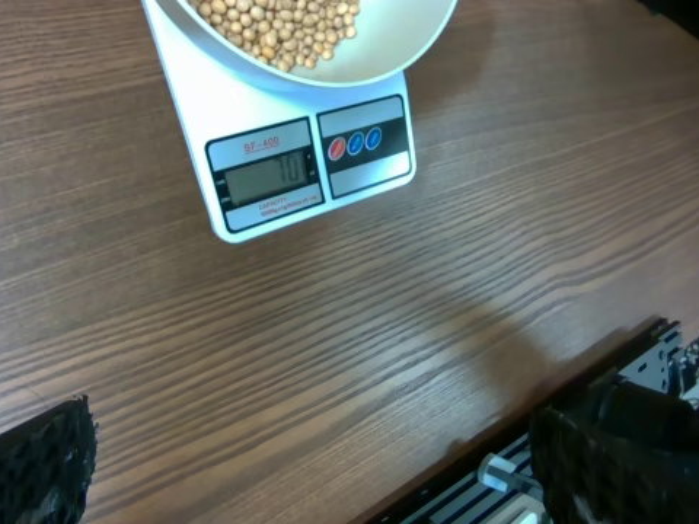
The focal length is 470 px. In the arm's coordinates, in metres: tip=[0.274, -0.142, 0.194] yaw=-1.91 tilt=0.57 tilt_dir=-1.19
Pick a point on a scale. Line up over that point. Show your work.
Scale: at (302, 150)
Spot straight below the gripper: (170, 288)
Offset right in the picture ≈ 0.077 m
Offset up in the picture ≈ 0.085 m
Picture right, in the arm's axes = (cos(yaw), sin(yaw)) = (cos(-1.91), sin(-1.91)) = (-0.333, -0.943)
Picture up, in the arm's axes = (-sin(yaw), cos(yaw)) = (0.943, -0.333)
Move = offset right * picture right + offset up * picture up = 0.077 * (-0.333, -0.943) + 0.085 * (0.943, -0.333) = (0.055, -0.101) m
Goal = tip + move = (0.274, -0.142) + (0.055, -0.101) = (0.329, -0.243) m
Distance to move = sqrt(0.055^2 + (-0.101)^2) = 0.115 m
Lined up before the move (within 0.02 m)? 0.115 >= 0.02, so no
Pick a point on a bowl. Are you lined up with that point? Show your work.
Bowl: at (399, 24)
Spot straight below the gripper: (170, 288)
Offset right in the picture ≈ 0.112 m
Offset up in the picture ≈ 0.149 m
Picture right, in the arm's axes = (cos(yaw), sin(yaw)) = (cos(-1.91), sin(-1.91)) = (-0.333, -0.943)
Picture up, in the arm's axes = (-sin(yaw), cos(yaw)) = (0.943, -0.333)
Move = offset right * picture right + offset up * picture up = 0.112 * (-0.333, -0.943) + 0.149 * (0.943, -0.333) = (0.103, -0.155) m
Goal = tip + move = (0.274, -0.142) + (0.103, -0.155) = (0.377, -0.297) m
Distance to move = sqrt(0.103^2 + (-0.155)^2) = 0.186 m
Lined up (within 0.02 m)? 0.186 >= 0.02, so no
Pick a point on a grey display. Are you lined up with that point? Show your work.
Grey display: at (257, 181)
Spot straight below the gripper: (170, 288)
Offset right in the picture ≈ 0.048 m
Offset up in the picture ≈ 0.065 m
Picture right, in the arm's axes = (cos(yaw), sin(yaw)) = (cos(-1.91), sin(-1.91)) = (-0.333, -0.943)
Picture up, in the arm's axes = (-sin(yaw), cos(yaw)) = (0.943, -0.333)
Move = offset right * picture right + offset up * picture up = 0.048 * (-0.333, -0.943) + 0.065 * (0.943, -0.333) = (0.045, -0.067) m
Goal = tip + move = (0.274, -0.142) + (0.045, -0.067) = (0.319, -0.209) m
Distance to move = sqrt(0.045^2 + (-0.067)^2) = 0.081 m
Lined up (within 0.02 m)? 0.081 >= 0.02, so no
